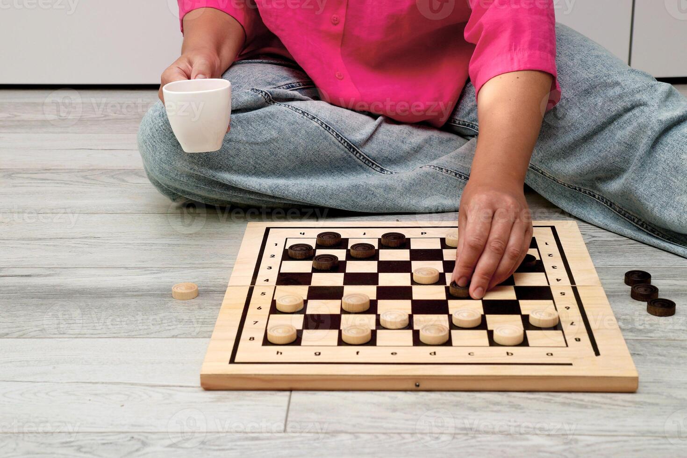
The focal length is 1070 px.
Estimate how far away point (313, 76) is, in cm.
151.1
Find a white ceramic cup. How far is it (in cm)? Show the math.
Pixel: (198, 112)
Opposite edges: (194, 80), (204, 152)
Apparent size = sqrt((204 - 194)**2 + (152 - 80)**2) = 73 px
Real size ~ 8.3 cm
Distance from the camera = focal length * real size / apparent size = 1070 * 8.3 / 73 = 121.7 cm
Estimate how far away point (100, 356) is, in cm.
111.1
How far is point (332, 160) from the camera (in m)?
1.446
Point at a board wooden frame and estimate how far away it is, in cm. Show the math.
Pixel: (444, 364)
Opposite edges: (214, 330), (623, 340)
Apparent size = sqrt((623 - 214)**2 + (340 - 330)**2) = 409 px
Real size ~ 39.9 cm
Distance from the camera = focal length * real size / apparent size = 1070 * 39.9 / 409 = 104.4 cm
